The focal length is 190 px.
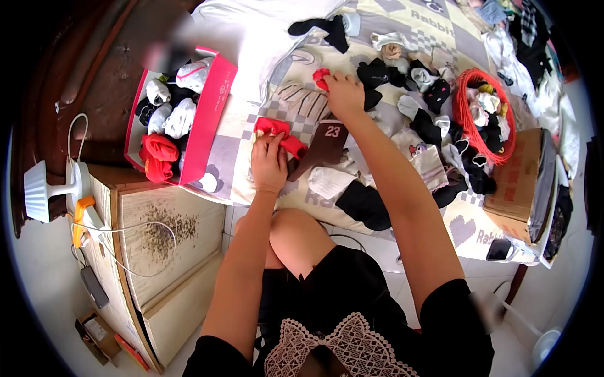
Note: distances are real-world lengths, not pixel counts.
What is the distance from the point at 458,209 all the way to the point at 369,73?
44.6 centimetres

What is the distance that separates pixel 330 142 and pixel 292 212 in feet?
0.58

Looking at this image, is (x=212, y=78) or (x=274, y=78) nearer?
(x=212, y=78)

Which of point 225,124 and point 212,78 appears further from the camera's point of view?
point 225,124

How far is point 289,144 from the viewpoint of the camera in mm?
411

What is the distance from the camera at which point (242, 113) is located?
447 mm

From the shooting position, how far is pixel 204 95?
1.038 ft

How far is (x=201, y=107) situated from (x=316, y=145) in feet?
0.83

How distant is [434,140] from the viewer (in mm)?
378

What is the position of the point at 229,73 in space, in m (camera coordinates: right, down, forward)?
(-0.168, -0.259, 0.370)

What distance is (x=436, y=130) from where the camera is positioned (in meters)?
0.36

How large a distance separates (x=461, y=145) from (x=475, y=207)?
0.659 feet

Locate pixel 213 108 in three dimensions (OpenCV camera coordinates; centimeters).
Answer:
(-19.8, -17.3, 37.3)

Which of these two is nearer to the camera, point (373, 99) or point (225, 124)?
point (373, 99)

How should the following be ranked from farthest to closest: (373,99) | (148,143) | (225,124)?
(225,124)
(373,99)
(148,143)

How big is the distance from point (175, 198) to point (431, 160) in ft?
2.27

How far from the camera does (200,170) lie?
1.436 feet

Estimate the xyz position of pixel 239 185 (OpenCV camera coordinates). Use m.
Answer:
(-0.159, -0.001, 0.465)

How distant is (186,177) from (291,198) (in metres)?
0.26

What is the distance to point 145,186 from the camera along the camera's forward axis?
37.8cm

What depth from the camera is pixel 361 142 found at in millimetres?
331

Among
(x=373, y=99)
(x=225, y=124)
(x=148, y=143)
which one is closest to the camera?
(x=148, y=143)

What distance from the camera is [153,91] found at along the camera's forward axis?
0.931 feet
